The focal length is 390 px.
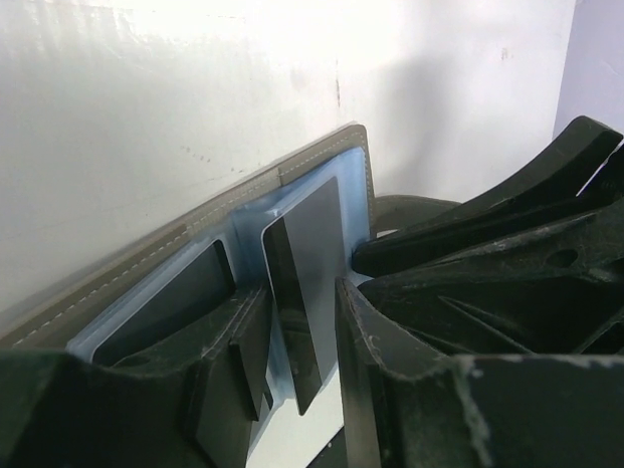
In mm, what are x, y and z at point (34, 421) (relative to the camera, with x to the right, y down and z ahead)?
(-22, 15, 31)

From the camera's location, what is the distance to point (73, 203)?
9.8 cm

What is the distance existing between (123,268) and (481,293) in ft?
0.418

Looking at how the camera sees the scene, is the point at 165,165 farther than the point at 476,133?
No

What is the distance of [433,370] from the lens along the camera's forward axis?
3.5 cm

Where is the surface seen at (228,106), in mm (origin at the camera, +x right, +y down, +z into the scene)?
(-27, -41, 129)

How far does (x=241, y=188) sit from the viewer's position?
0.136 meters

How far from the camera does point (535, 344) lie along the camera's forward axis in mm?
153

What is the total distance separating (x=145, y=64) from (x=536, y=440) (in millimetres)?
115

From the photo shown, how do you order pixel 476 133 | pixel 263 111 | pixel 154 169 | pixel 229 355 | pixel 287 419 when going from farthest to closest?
pixel 476 133 → pixel 287 419 → pixel 263 111 → pixel 154 169 → pixel 229 355

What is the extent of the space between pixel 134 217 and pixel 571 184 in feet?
0.553

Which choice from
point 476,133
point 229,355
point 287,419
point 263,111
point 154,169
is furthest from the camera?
point 476,133

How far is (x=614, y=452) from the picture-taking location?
2.8 centimetres

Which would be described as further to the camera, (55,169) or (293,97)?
(293,97)

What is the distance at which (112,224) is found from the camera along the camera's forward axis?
10.7 centimetres

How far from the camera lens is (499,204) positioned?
171mm

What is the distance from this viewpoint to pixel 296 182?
15.2cm

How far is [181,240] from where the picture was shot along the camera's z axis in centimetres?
12.2

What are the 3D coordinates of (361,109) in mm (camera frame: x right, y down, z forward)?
(23, -59, 186)

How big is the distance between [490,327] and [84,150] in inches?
5.98

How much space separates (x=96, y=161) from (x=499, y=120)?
354 mm

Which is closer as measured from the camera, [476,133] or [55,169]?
[55,169]
